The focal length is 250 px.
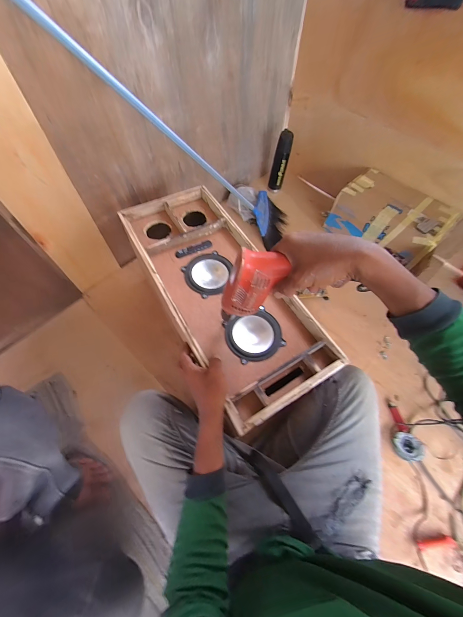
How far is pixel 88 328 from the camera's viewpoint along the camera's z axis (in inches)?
32.25

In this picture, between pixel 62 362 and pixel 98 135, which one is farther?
pixel 62 362

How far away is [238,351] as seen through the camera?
0.539 meters

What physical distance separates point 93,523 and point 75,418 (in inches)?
10.27

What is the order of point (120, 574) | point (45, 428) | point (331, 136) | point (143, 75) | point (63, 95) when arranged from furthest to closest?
1. point (331, 136)
2. point (143, 75)
3. point (63, 95)
4. point (120, 574)
5. point (45, 428)

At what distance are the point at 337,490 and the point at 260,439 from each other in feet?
0.663

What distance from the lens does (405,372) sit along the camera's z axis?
749mm

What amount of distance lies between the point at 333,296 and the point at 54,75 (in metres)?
0.976

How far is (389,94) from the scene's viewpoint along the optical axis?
0.810 meters

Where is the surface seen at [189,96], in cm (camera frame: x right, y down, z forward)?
(-12.3, -62.9, 73.6)

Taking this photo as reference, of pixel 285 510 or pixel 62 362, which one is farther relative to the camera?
pixel 62 362

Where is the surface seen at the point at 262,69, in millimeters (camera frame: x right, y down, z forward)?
(106, -830, 860)

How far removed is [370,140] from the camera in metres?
0.928

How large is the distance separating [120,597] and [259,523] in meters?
0.272

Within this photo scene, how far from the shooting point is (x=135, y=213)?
70.4 cm

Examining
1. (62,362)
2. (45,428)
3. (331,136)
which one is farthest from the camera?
(331,136)

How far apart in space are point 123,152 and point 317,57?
78.2 cm

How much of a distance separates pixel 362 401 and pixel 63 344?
0.881 m

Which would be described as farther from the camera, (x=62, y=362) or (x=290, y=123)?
(x=290, y=123)

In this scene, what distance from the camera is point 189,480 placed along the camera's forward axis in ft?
1.358

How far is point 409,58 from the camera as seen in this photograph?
722 millimetres

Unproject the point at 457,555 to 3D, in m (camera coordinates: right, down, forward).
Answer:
(0.525, 0.574, 0.576)

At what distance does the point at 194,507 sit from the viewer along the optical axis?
398 mm
